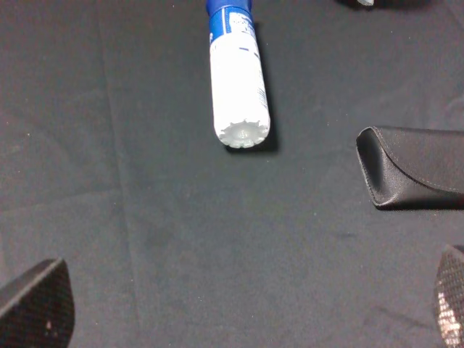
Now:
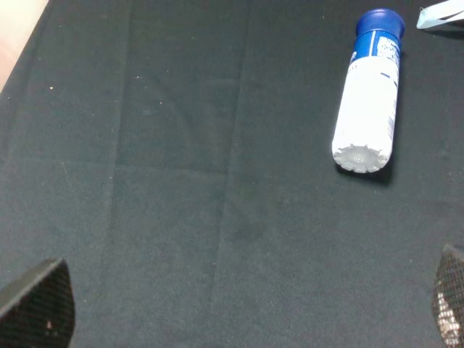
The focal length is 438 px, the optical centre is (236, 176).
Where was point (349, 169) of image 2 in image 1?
[237, 146]
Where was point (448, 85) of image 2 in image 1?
[305, 43]
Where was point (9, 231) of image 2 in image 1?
out of view
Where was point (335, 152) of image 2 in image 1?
[219, 135]
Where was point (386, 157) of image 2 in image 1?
[266, 126]
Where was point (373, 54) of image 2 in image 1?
[228, 31]
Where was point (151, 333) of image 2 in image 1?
out of view
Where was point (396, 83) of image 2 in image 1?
[256, 54]
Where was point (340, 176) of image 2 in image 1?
[231, 156]
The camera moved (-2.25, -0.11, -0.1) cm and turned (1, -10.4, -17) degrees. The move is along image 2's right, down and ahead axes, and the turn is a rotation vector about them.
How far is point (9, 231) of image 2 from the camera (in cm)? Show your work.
Match in image 1: out of view, so can't triangulate
Depth ≈ 36.4 cm
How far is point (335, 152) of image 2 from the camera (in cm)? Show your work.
Match in image 1: (219, 135)
Lens distortion: small
Corrected for the turn = (219, 135) rotated by (-1, 10.4, 17) degrees = (310, 151)
Disparity in x = 310 - 335 = -25 px
Pixels from centre = 310 - 236 = 74 px
Depth = (focal length · move right - pixels from centre · move ahead) / disparity = (438 · (-2.25) - 74 · (-0.1)) / (-25) = (-985.5 - (-7.4)) / (-25) = -978.1 / (-25) = 39.1 cm
